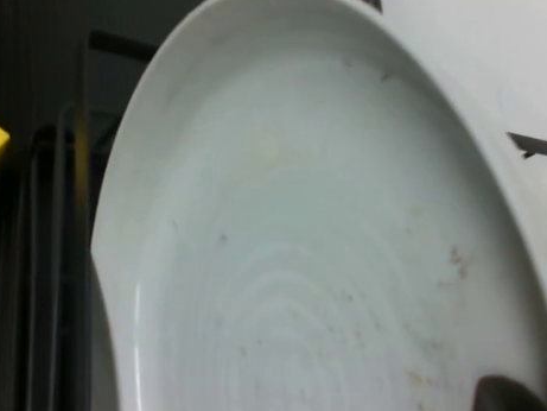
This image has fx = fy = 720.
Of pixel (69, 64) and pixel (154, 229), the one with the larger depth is pixel (69, 64).
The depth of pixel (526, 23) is 18.1 inches.
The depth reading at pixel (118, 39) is 11.0 inches.
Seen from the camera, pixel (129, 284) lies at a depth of 10.2 inches.
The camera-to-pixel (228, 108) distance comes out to 8.4 inches.
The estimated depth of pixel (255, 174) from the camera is 8.4 inches.
